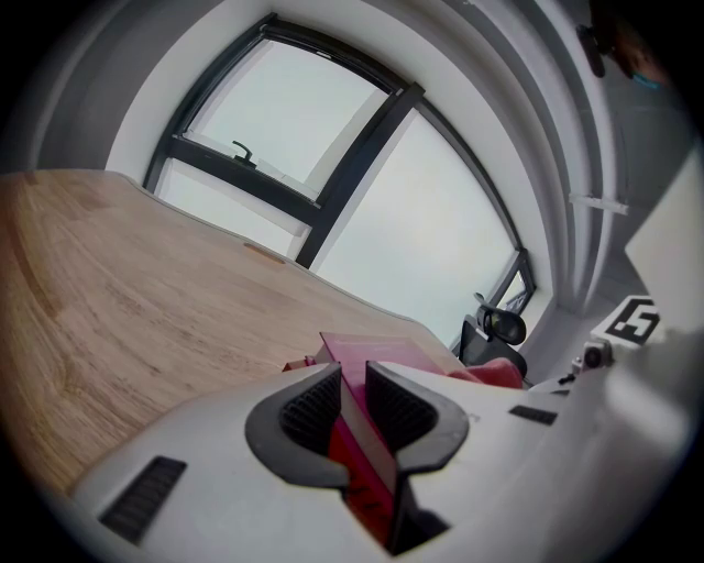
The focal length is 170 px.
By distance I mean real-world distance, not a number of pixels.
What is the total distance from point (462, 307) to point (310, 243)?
1.273 meters

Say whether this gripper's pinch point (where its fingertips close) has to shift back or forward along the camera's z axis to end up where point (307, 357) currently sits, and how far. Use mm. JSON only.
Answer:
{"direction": "forward", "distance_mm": 27}

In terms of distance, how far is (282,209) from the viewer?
2.241 ft

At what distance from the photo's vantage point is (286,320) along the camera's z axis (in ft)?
0.746

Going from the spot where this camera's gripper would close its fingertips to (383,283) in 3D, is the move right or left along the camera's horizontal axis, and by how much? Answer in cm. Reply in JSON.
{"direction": "right", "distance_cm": 17.8}

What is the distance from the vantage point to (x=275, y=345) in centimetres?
17.5

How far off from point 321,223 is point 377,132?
50.2 centimetres

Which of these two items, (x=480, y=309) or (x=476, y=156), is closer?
(x=480, y=309)

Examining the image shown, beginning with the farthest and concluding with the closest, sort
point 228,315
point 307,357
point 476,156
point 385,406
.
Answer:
point 476,156, point 228,315, point 307,357, point 385,406

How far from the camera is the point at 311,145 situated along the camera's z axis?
25.65 inches

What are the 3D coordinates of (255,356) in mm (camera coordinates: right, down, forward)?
(-98, 78, 146)

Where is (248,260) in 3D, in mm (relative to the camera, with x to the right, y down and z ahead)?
(-222, -43, 319)

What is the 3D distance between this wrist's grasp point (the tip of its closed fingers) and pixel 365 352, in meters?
0.035

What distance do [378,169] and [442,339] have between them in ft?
4.514

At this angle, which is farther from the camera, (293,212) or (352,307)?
(293,212)

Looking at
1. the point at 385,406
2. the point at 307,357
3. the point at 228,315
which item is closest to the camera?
the point at 385,406

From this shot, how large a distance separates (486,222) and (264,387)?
1.497m

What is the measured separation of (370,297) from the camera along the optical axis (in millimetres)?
1003

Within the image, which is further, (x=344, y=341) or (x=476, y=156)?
(x=476, y=156)

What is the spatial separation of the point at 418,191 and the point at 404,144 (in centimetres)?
27.7

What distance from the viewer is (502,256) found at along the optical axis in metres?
1.172

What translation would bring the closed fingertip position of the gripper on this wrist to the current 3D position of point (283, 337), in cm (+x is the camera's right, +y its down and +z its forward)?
(-9.5, 1.8, 8.5)

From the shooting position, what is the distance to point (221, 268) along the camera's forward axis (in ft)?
0.778

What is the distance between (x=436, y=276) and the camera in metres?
1.058

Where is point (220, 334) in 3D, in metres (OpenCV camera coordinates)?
(-0.136, 0.057, 0.141)

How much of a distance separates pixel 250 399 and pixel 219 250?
0.338 m

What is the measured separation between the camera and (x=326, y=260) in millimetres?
870
